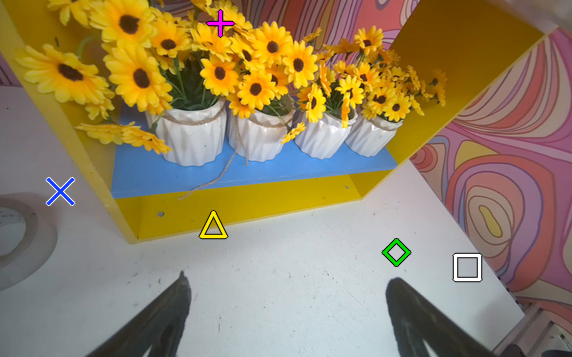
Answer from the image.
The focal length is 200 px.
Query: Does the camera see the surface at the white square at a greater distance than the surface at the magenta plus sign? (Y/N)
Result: Y
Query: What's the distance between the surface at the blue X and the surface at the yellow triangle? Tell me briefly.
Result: approx 24.2 cm
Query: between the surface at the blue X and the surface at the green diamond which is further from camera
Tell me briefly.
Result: the surface at the green diamond
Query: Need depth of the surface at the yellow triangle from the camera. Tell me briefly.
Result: Maybe 36.5 cm.
